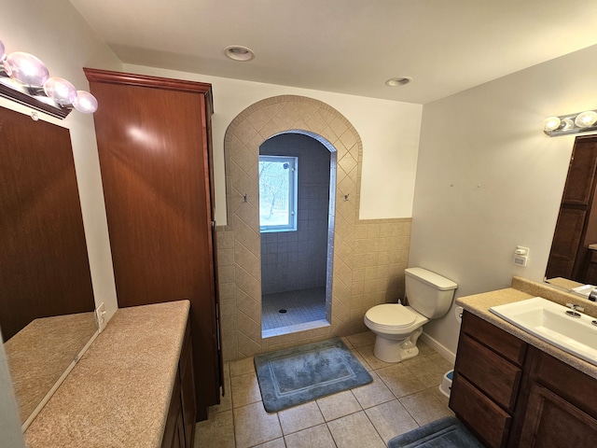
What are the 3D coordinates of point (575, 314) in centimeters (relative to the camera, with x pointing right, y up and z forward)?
(155, -50, 138)

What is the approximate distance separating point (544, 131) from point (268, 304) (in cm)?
306

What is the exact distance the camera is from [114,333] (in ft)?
3.93

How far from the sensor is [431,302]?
2211mm

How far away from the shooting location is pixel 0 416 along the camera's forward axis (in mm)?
388

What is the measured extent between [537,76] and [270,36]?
1.72 m

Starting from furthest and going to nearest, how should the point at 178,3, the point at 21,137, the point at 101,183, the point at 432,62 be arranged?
the point at 432,62 → the point at 101,183 → the point at 178,3 → the point at 21,137

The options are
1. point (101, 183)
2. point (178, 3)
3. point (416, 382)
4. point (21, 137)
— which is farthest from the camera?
point (416, 382)

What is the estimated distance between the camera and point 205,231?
1.47m

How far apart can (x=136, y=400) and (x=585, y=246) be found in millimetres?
2348

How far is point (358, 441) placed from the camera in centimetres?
156

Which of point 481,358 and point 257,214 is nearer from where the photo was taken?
point 481,358

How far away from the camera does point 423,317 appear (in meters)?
2.25

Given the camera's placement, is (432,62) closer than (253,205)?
Yes

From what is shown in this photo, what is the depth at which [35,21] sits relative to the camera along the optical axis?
2.84 ft

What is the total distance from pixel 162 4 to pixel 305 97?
3.91 ft

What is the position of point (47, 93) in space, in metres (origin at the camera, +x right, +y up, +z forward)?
(-0.81, 0.42, 0.79)

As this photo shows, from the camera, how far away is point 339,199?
2322 mm

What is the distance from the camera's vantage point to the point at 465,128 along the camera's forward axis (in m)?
2.04

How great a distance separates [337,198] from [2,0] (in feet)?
6.75

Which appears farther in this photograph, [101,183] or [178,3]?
[101,183]

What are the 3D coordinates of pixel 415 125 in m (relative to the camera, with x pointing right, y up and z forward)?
(1.17, 0.98, 2.46)

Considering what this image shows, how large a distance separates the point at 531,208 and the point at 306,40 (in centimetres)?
180
